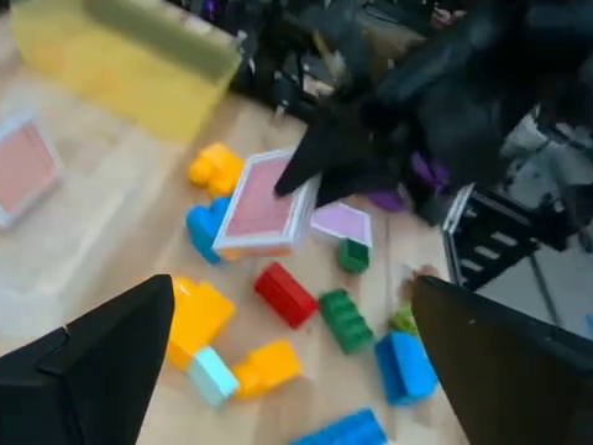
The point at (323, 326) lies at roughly 423 mm from the camera.
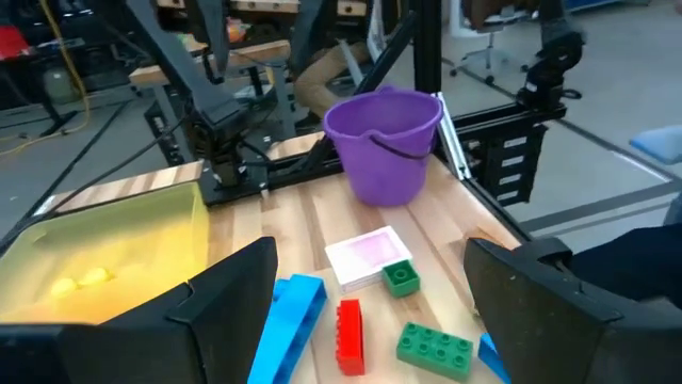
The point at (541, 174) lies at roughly 1920 mm from the camera.
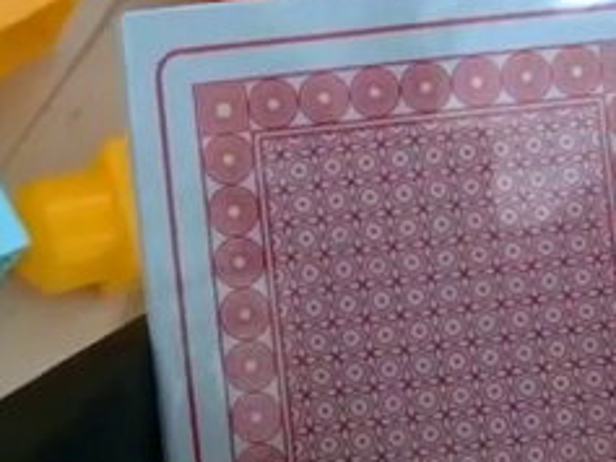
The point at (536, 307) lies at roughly 96 mm from the camera.
